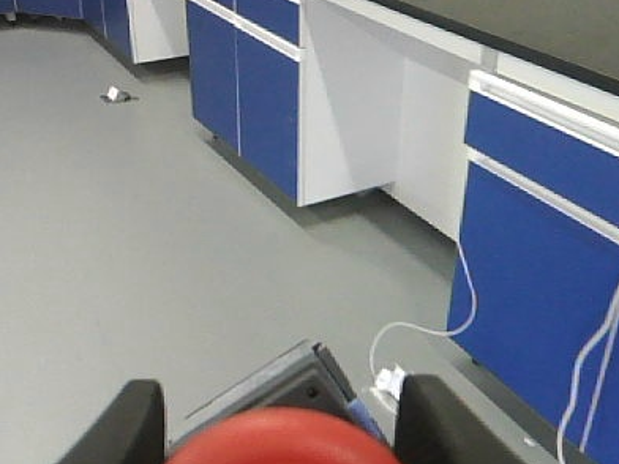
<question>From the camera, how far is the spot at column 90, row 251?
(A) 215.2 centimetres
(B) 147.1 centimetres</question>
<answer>A</answer>
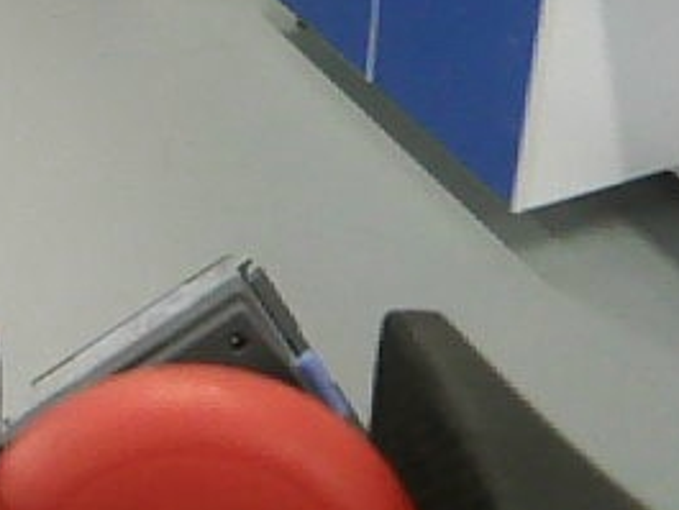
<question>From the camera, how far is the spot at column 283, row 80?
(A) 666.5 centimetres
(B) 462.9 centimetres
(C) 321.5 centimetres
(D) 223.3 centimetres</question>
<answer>D</answer>
